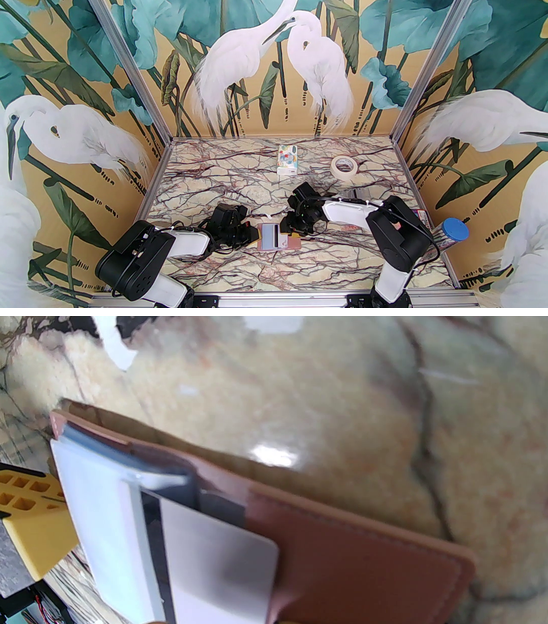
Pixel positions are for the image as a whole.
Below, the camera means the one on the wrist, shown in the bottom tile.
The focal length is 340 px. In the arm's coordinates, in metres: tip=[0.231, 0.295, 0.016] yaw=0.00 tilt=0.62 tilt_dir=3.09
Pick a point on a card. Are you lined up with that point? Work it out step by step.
Card: pixel (222, 564)
Going straight down, the gripper lands at: (240, 602)
Gap right in the image ≈ -0.007 m
Gap up in the image ≈ 0.013 m
Image right, in the arm's axes = (cos(yaw), sin(yaw)) = (cos(0.00), sin(0.00)) = (1.000, 0.000)
Image up, in the arm's axes = (-sin(yaw), cos(yaw)) = (0.000, 1.000)
Move = gap right × image right + gap up × image up = -0.007 × (1.000, 0.000) + 0.013 × (0.000, 1.000) = (-0.007, 0.013) m
New position = tip + move = (0.231, 0.295) + (-0.007, 0.013) = (0.224, 0.308) m
Length of the move = √((-0.007)² + 0.013²) = 0.015 m
Lined up (within 0.02 m)? 0.015 < 0.02, so yes
